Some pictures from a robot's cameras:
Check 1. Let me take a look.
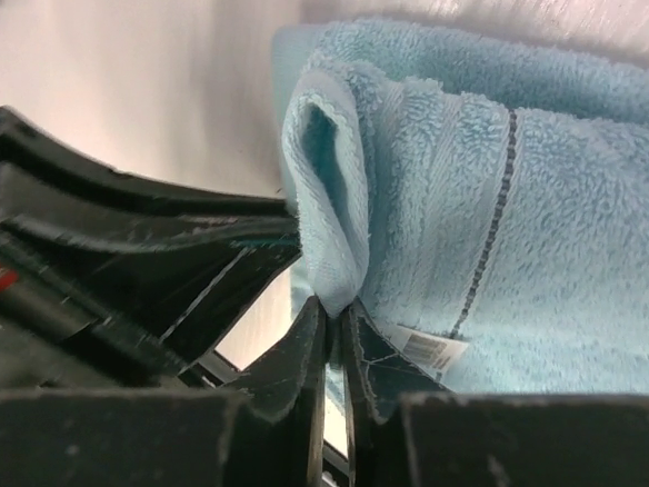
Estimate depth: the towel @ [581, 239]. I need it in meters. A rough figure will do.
Relative to the camera, the towel @ [581, 239] sits at a depth of 0.13 m.
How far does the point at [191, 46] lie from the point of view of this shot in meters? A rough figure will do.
The distance from the camera to the point at [191, 46] is 0.21 m.
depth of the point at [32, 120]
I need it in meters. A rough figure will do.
From where the picture was taken, the point at [32, 120] is about 0.33 m away.
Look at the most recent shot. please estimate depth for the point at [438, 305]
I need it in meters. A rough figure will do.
The distance from the camera to the point at [438, 305] is 0.15 m.
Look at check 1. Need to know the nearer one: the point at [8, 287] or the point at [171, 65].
Weighing the point at [8, 287] against the point at [171, 65] for camera distance, the nearer is the point at [8, 287].
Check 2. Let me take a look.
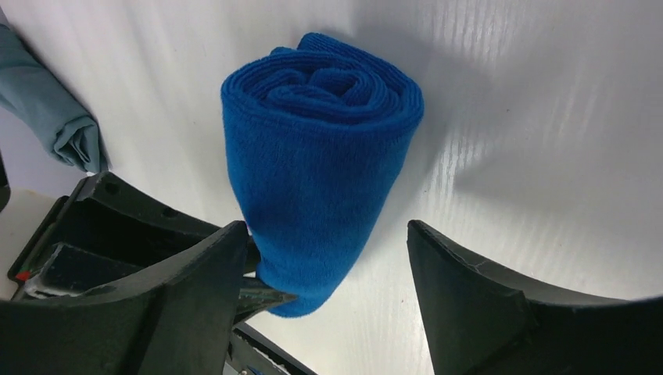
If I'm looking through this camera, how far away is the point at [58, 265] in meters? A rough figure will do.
Along the camera's viewing axis, the point at [58, 265] is 0.15 m out.
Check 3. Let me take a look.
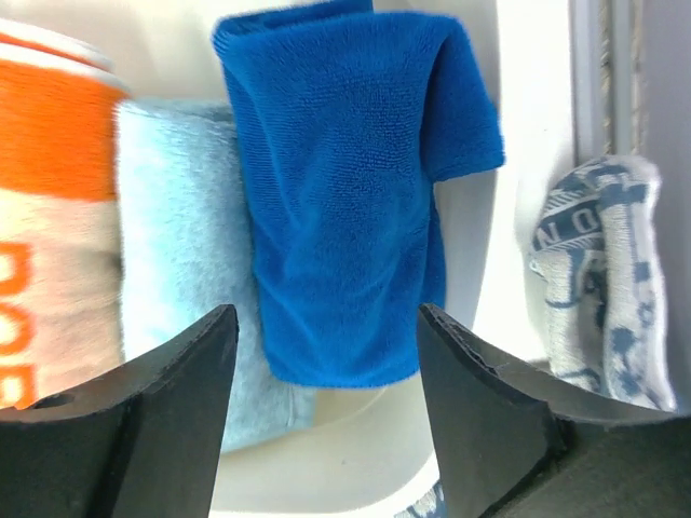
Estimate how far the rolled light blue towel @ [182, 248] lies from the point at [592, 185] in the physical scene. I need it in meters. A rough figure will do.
From the point at [592, 185] to the rolled light blue towel @ [182, 248] it is 0.20 m.
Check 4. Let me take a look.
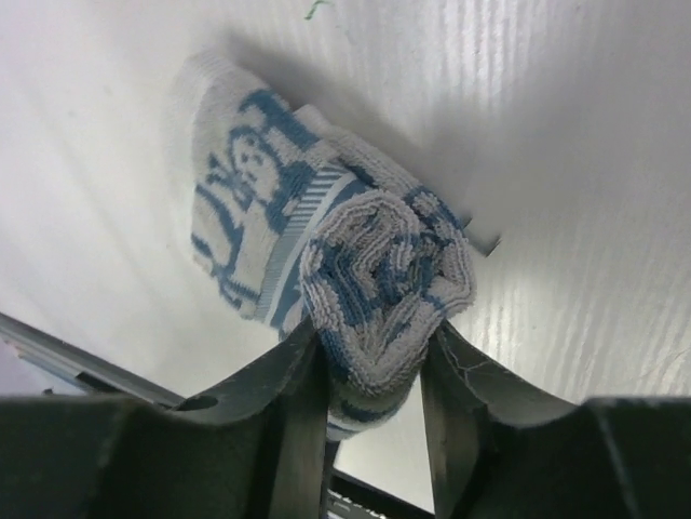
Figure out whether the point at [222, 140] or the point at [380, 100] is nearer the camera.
Of the point at [222, 140] and the point at [380, 100], the one nearer the lens is the point at [380, 100].
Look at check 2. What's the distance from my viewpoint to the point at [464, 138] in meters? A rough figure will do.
The scene depth at the point at [464, 138] is 0.15 m.
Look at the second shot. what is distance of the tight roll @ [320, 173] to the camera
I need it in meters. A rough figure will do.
From the lens, the tight roll @ [320, 173] is about 0.13 m away.
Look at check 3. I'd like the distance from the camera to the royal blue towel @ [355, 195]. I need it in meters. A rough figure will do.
The royal blue towel @ [355, 195] appears at a camera distance of 0.18 m.
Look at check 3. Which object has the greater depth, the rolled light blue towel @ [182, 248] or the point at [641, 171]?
Looking at the rolled light blue towel @ [182, 248] and the point at [641, 171], the one further back is the point at [641, 171].
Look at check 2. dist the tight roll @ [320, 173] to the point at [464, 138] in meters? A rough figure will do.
The real-world distance between the tight roll @ [320, 173] and the point at [464, 138] is approximately 0.07 m.
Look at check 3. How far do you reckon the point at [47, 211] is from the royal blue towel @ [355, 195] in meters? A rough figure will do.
The estimated distance from the royal blue towel @ [355, 195] to the point at [47, 211] is 0.12 m.
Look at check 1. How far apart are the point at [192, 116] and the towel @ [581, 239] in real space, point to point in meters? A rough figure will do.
distance from the point at [192, 116] to the towel @ [581, 239] is roughly 0.18 m
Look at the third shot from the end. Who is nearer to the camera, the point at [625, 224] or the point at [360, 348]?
Checking the point at [625, 224] against the point at [360, 348], the one with less depth is the point at [625, 224].
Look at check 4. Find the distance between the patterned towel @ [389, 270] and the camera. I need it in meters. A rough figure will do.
Seen from the camera, the patterned towel @ [389, 270] lies at a depth of 0.13 m.
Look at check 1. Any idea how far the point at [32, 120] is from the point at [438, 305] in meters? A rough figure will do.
The distance separating the point at [32, 120] and the point at [438, 305] is roughly 0.31 m.
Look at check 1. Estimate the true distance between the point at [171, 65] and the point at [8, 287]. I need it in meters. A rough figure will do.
In the real scene, the point at [171, 65] and the point at [8, 287] are separated by 0.13 m, point to point.
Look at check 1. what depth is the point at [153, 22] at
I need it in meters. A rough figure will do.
The point at [153, 22] appears at a camera distance of 0.22 m.
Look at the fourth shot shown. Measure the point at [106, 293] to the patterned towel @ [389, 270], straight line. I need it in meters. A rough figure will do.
The segment joining the point at [106, 293] and the patterned towel @ [389, 270] has a length of 0.31 m.
